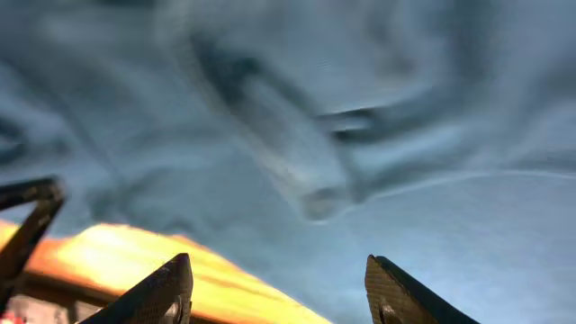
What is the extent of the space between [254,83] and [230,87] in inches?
0.51

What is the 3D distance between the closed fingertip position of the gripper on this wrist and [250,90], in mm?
95

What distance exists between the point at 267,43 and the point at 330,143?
0.07 m

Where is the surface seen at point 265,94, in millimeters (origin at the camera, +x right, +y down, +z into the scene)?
(-10, -35, 154)

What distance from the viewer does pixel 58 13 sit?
138 mm

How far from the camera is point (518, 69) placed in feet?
0.44

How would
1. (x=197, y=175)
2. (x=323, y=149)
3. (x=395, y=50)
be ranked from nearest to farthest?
(x=395, y=50)
(x=323, y=149)
(x=197, y=175)

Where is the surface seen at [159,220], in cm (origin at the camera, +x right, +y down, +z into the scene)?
(-9.7, 4.6, 22.6)

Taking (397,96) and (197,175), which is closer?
(397,96)

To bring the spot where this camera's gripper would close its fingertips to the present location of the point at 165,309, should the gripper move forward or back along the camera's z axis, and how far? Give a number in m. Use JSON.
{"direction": "back", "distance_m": 0.022}

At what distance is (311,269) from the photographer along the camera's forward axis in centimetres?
24.7

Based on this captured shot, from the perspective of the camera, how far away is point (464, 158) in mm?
167

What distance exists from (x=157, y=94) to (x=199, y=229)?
114mm

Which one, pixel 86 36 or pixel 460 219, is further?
pixel 460 219

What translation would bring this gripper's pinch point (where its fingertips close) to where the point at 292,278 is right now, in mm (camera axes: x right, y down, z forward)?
(7, 69, 164)

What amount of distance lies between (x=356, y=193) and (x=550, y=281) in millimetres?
181

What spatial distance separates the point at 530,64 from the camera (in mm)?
133

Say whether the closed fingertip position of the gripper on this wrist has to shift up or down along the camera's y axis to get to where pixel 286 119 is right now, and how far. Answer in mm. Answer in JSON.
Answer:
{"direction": "up", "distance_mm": 58}

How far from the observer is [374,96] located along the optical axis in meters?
0.15

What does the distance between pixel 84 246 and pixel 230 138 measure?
19.4 cm

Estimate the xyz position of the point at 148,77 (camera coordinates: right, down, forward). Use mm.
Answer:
(-72, -44, 154)

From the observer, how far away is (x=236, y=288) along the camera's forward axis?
27.9 centimetres

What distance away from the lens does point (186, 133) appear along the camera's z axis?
0.17 metres

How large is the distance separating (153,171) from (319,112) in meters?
0.12

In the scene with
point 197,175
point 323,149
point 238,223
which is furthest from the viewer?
point 238,223

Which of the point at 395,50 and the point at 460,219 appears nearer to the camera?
the point at 395,50

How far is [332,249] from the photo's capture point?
228 millimetres
